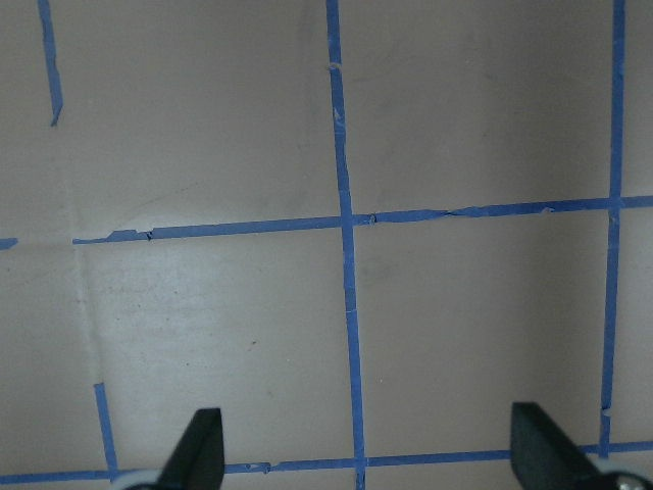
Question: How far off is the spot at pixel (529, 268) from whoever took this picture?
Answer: 43.1 centimeters

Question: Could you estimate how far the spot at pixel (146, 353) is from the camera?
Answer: 45.2 centimeters

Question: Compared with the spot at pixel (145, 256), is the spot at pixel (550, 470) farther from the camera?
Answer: No

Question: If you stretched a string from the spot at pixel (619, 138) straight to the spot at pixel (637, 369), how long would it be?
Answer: 21.7 centimeters

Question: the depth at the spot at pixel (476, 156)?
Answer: 41.4 centimeters

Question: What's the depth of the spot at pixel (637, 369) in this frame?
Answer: 44.7 centimeters

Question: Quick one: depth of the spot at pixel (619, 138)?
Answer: 41.0 centimeters

